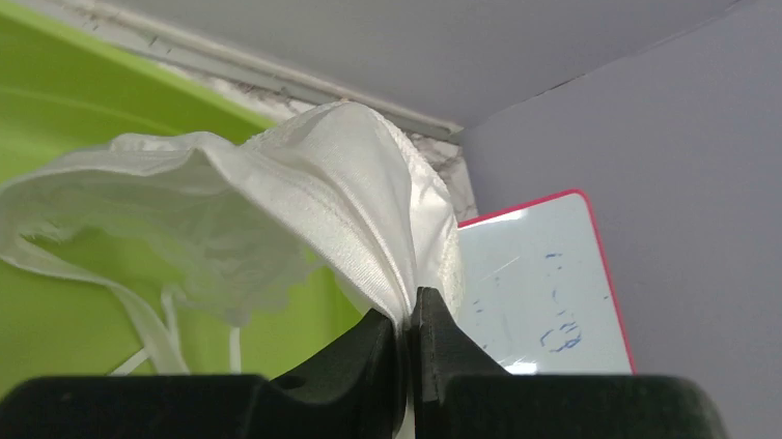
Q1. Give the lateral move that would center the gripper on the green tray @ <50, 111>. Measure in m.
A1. Left 0.204 m

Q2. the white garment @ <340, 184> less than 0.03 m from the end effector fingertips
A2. No

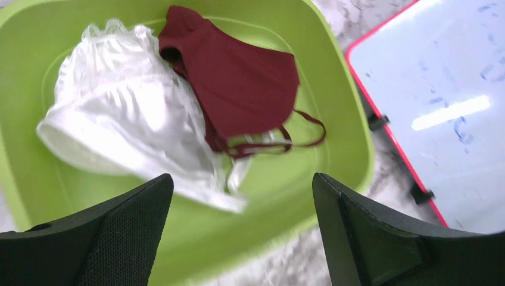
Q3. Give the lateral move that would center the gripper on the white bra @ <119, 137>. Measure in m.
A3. Left 0.103 m

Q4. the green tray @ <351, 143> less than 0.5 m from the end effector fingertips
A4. Yes

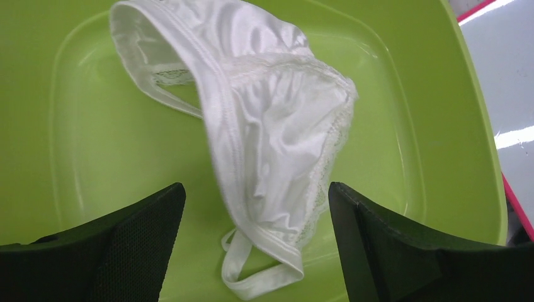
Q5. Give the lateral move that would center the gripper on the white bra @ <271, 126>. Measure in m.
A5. Right 0.009 m

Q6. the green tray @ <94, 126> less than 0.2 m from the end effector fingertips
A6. Yes

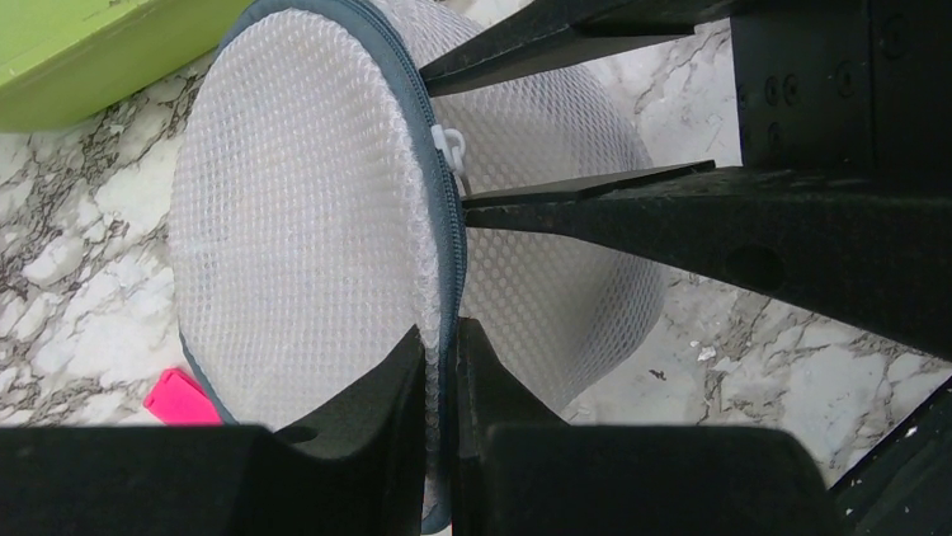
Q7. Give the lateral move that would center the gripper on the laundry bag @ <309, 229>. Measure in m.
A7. Left 0.040 m

